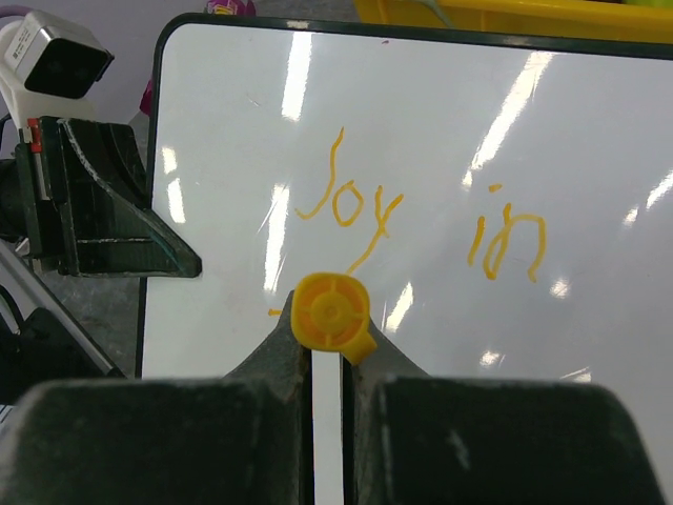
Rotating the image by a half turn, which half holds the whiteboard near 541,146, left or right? Left.
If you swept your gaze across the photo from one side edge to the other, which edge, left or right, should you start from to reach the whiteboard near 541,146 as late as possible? Left.
